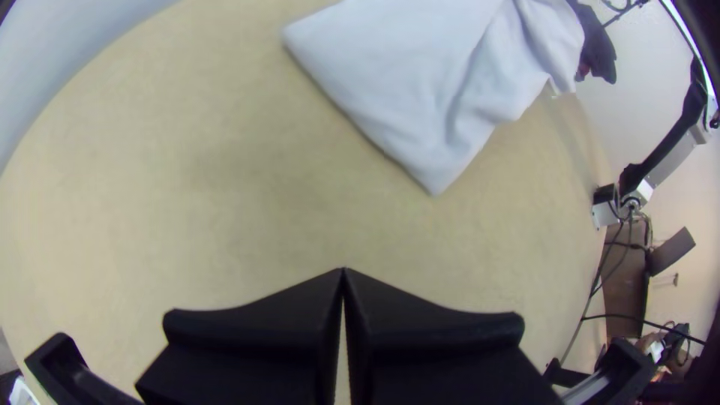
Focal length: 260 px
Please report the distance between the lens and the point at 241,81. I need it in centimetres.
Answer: Maybe 20.2 centimetres.
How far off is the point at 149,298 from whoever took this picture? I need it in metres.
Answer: Approximately 0.153 metres.
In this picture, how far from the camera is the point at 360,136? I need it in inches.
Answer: Roughly 8.7 inches.
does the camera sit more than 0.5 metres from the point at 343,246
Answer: No.
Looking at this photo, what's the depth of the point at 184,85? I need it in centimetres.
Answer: That's 18.8 centimetres.
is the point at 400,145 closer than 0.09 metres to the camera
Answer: No.
